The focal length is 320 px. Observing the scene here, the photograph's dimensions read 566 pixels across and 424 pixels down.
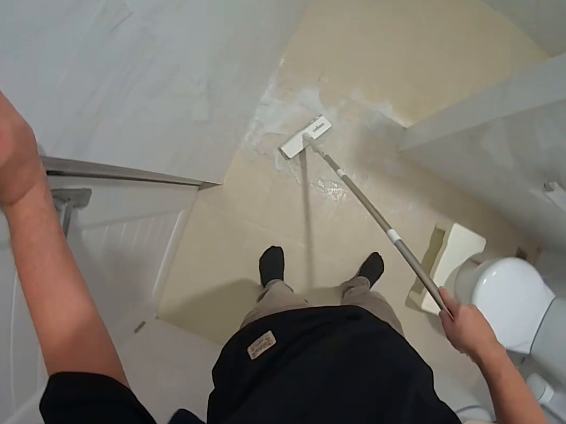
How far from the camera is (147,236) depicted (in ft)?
3.249

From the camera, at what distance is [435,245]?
1.290 metres

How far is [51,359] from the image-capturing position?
0.237m

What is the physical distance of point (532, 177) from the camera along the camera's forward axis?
116.1 centimetres

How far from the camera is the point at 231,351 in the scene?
19.88 inches

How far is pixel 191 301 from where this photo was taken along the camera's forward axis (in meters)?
1.372

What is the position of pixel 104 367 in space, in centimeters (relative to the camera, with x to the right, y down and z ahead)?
(-18.5, 15.5, 26.8)

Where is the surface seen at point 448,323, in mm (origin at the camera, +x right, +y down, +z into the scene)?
(298, 187, 497)

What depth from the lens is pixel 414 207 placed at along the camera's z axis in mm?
1353

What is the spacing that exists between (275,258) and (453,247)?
754 mm

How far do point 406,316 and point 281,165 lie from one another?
870 millimetres

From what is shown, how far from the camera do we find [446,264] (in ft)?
3.924

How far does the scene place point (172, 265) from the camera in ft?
4.428

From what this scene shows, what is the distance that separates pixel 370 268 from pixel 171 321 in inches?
37.17

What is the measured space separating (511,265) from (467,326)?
0.808m

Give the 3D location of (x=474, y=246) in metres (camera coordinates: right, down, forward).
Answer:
(0.780, 0.113, 1.146)
